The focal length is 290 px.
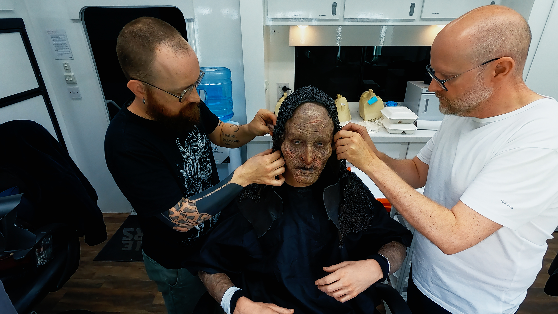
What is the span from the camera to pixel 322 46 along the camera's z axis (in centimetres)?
294

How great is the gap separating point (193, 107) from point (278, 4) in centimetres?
163

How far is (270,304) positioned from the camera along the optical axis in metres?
1.06

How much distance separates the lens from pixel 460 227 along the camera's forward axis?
2.81 feet

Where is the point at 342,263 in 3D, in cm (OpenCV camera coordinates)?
(23, 39, 106)

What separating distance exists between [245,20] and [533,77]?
2.44 meters

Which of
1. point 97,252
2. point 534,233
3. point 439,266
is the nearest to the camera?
point 534,233

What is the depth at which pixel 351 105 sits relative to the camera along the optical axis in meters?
3.24

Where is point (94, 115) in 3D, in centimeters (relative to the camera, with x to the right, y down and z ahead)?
(-182, -41, 283)

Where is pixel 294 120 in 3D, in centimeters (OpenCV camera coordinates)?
(6, -13, 106)

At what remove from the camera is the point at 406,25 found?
2859 millimetres

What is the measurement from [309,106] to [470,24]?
554 mm

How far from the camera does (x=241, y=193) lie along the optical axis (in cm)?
122

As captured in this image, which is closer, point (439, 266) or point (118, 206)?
point (439, 266)

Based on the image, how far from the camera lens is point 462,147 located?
3.44 ft

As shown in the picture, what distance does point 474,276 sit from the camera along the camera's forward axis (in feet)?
3.44

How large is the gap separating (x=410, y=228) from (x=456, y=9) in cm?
196

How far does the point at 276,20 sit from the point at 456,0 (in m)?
1.50

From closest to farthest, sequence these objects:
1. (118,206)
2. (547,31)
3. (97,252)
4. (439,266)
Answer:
(439,266) → (547,31) → (97,252) → (118,206)

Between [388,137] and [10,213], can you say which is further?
[388,137]

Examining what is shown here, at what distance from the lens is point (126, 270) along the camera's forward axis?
2475 mm

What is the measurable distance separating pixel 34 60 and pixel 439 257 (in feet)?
11.0

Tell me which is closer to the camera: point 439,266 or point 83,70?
point 439,266
